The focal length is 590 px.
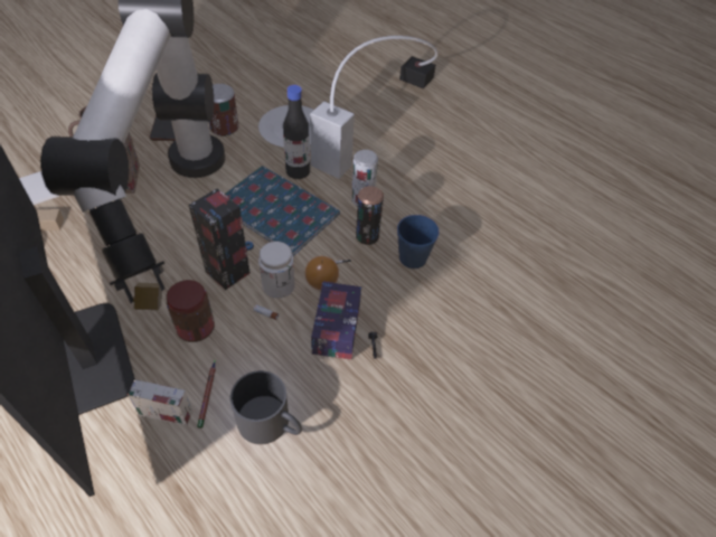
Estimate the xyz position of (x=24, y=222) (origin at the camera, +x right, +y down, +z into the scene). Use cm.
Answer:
(-56.9, -7.9, 100.4)

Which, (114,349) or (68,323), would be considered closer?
(68,323)

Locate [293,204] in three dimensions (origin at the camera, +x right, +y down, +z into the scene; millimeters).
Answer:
(-147, -147, 1345)

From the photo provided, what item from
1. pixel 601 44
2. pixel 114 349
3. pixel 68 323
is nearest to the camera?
pixel 68 323

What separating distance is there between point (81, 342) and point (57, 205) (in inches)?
18.22

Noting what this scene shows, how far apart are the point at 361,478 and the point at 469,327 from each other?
37.1 centimetres

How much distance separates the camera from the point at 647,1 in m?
2.055

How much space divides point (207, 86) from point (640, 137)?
3.688 feet

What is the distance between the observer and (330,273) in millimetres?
1170

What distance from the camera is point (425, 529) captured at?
36.56 inches

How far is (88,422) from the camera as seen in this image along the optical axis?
1013mm

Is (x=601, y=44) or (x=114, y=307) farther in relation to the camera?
(x=601, y=44)

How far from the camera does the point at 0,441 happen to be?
3.234ft

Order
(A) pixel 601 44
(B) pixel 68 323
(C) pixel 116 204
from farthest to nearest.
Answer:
(A) pixel 601 44 → (C) pixel 116 204 → (B) pixel 68 323

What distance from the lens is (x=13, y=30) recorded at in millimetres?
1761

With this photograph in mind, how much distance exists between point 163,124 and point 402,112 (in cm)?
62.5

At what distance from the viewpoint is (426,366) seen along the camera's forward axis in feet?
3.647

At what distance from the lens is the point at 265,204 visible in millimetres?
1341

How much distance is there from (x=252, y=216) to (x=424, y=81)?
67.3cm

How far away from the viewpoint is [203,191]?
4.508 feet

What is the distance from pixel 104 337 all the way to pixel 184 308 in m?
0.194

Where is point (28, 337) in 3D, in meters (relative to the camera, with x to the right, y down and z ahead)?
(-0.432, 0.090, 0.773)
